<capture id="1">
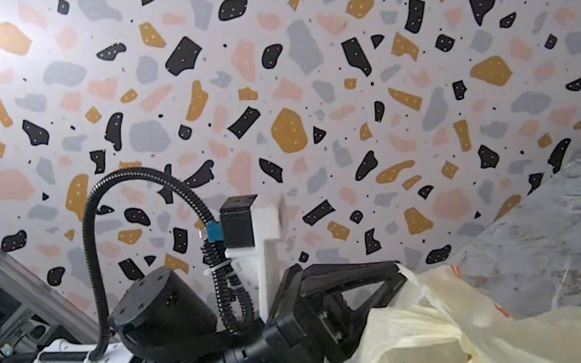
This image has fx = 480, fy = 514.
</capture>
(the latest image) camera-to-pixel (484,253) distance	69 centimetres
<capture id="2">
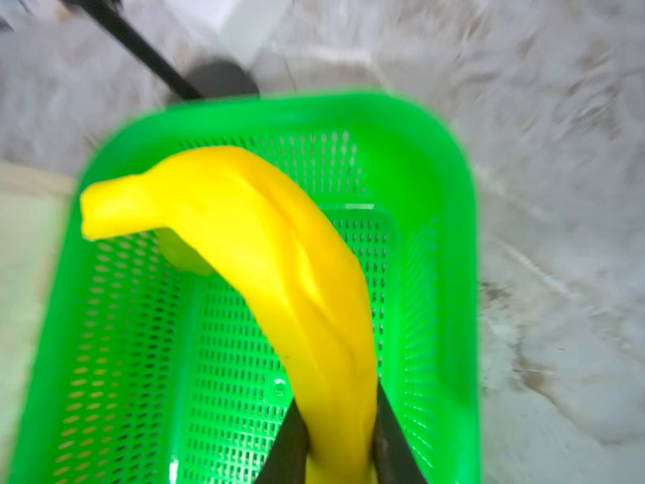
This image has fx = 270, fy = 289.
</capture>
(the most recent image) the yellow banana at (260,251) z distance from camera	6 centimetres
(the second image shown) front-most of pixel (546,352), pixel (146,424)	pixel (546,352)
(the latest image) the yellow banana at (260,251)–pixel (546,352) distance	23 centimetres
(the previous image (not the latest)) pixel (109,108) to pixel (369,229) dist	45 centimetres
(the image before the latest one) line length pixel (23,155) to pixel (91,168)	10 centimetres
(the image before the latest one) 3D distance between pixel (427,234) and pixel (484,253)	13 centimetres
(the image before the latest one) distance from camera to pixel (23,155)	77 centimetres
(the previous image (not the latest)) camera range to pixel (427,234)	81 centimetres
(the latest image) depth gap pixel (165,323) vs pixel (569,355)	7 centimetres
